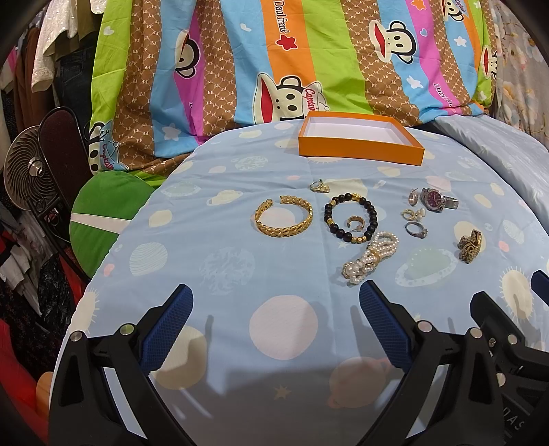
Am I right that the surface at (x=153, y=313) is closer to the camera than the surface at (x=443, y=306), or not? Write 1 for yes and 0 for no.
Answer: 1
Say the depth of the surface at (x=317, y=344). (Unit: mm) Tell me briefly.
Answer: It's 120 millimeters away.
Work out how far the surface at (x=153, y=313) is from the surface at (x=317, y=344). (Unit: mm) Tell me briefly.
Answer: Around 101 millimeters.
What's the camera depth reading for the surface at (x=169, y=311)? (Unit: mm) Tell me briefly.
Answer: Its depth is about 82 millimeters.
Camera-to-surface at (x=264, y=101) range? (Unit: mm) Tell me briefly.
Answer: Around 527 millimeters.
